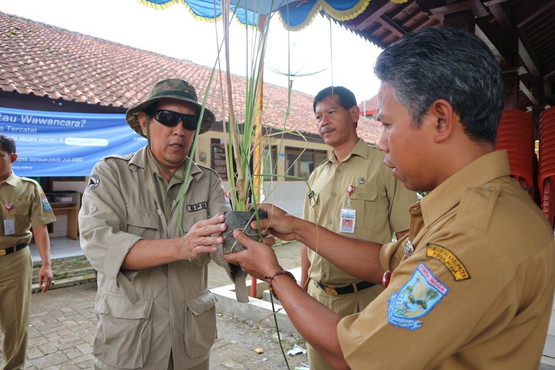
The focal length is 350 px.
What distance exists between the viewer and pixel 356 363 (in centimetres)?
87

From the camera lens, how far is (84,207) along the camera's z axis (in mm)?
1556

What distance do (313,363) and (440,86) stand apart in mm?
1890

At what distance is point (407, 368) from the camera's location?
81cm

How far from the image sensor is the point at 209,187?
6.24 feet

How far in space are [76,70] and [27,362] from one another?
23.7 ft

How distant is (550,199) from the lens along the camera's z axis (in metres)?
2.35

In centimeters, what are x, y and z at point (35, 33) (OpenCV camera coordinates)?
(-710, -444, 1037)

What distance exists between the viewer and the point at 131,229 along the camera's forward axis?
5.42 feet

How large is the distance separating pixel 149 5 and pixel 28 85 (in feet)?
17.1

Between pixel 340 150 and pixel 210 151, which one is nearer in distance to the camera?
pixel 340 150

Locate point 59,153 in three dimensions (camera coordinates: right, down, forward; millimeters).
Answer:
(-3629, -517, 5887)

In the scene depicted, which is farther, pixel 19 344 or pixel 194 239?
pixel 19 344

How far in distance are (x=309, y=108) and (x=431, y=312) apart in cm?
1706

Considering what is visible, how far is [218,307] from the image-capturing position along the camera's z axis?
479 cm

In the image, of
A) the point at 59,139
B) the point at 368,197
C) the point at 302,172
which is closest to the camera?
the point at 368,197

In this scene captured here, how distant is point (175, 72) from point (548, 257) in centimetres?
1285

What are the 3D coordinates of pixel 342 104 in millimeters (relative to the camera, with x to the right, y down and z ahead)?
(479, -597, 2615)

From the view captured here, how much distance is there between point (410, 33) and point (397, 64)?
11 cm

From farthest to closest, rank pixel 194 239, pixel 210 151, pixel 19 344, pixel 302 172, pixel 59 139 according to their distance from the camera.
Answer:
pixel 302 172 → pixel 210 151 → pixel 59 139 → pixel 19 344 → pixel 194 239

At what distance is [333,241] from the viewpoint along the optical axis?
66.1 inches

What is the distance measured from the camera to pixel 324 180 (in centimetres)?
270

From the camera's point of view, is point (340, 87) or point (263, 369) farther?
point (263, 369)
